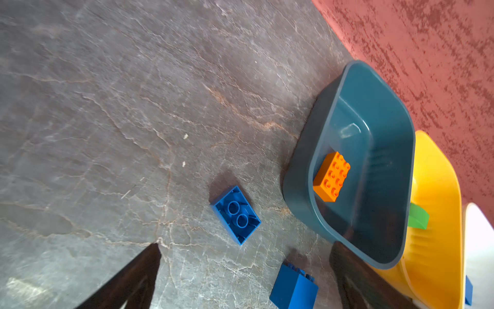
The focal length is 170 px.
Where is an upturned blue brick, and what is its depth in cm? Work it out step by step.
Pixel: (237, 215)
Endpoints: (225, 223), (250, 206)
Apparent span = sqrt((250 - 225)^2 + (223 - 206)^2) = 30 px
Physical span ≈ 3.2 cm
Distance from the camera = focal length * physical span / apparent span = 170 * 3.2 / 30 = 18.1 cm
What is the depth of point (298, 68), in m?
0.29
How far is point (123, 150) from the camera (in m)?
0.17
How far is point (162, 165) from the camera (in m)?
0.18
